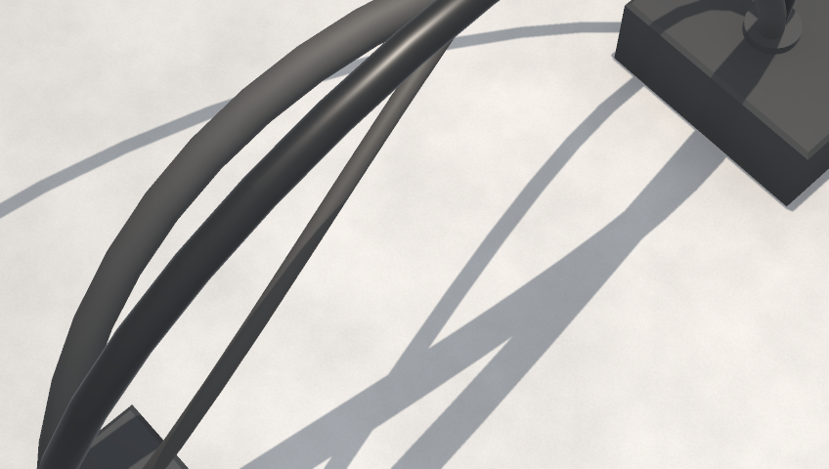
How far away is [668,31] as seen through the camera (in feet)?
2.266

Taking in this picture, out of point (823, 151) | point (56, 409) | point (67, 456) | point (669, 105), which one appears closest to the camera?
point (67, 456)

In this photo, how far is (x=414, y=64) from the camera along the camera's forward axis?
0.376m

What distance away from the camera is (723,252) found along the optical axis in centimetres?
69.4

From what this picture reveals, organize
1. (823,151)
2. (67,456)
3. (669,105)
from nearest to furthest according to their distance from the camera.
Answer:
(67,456), (823,151), (669,105)

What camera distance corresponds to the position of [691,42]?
688 millimetres

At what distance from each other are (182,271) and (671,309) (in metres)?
0.356

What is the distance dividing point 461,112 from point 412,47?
1.163 feet

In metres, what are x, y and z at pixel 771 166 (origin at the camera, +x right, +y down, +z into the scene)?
(0.161, -0.031, 0.689)

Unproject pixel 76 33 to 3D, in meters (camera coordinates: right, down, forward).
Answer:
(-0.165, -0.098, 0.750)

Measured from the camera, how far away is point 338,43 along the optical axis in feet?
1.383

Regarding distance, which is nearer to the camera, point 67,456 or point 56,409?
point 67,456

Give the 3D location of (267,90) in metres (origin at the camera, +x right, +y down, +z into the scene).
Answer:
(-0.040, -0.040, 0.420)

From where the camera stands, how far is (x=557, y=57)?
741mm

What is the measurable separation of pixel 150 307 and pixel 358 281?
0.317 m

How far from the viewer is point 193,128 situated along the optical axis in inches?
28.55

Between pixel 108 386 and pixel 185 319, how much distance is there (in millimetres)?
296

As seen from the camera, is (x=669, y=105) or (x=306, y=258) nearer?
(x=306, y=258)

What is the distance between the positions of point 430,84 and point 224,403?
0.185 meters

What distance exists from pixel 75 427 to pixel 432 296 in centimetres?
30.5

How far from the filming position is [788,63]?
68.3cm

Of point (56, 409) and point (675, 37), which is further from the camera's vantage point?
point (675, 37)

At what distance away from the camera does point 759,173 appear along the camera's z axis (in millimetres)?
702
